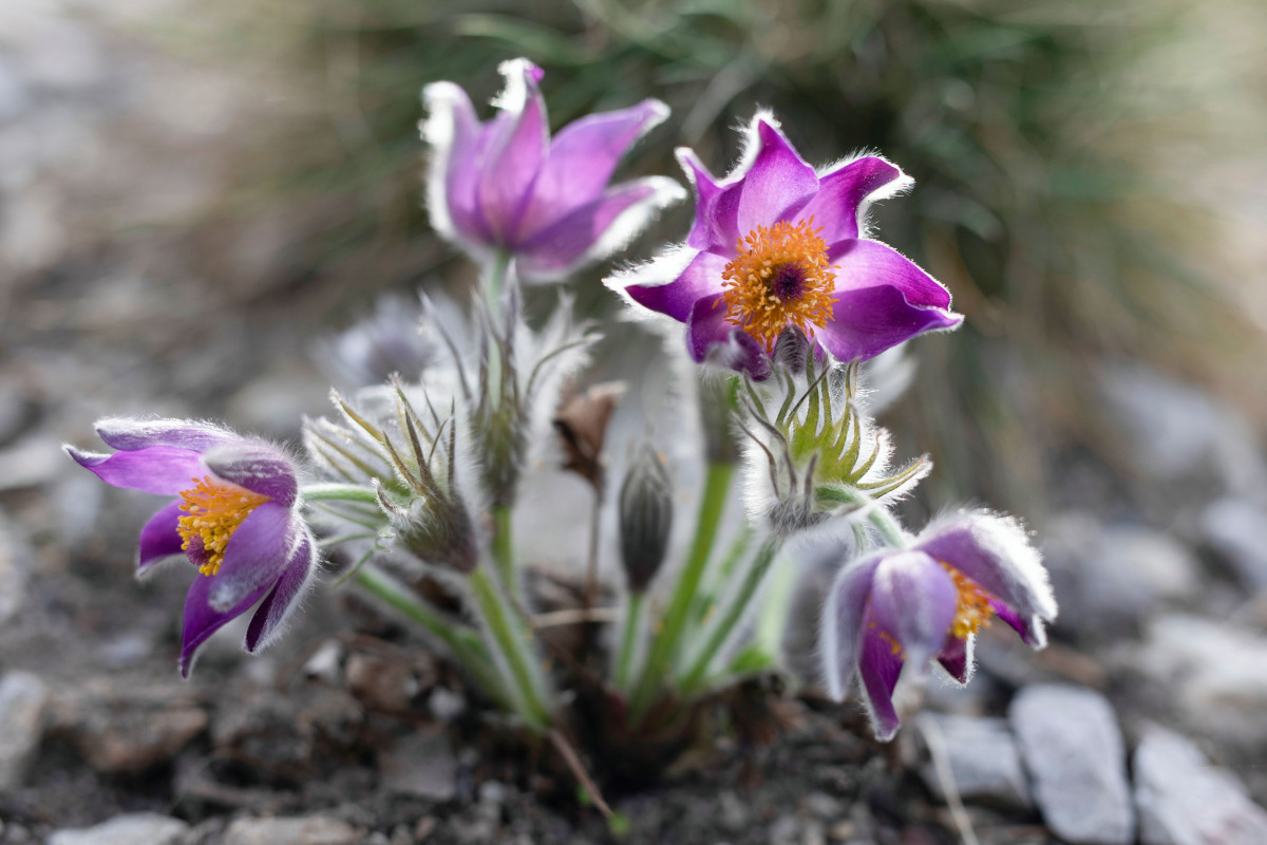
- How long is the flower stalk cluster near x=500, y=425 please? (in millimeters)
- 146 mm or so.
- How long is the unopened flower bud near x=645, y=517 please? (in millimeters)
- 26 mm or so.
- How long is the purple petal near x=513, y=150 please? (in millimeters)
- 31 mm or so.
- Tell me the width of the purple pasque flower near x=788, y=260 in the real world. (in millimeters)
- Maybe 50 mm.
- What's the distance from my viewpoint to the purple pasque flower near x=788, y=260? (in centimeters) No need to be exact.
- Depth: 17 cm.
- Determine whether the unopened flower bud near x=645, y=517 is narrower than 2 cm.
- Yes
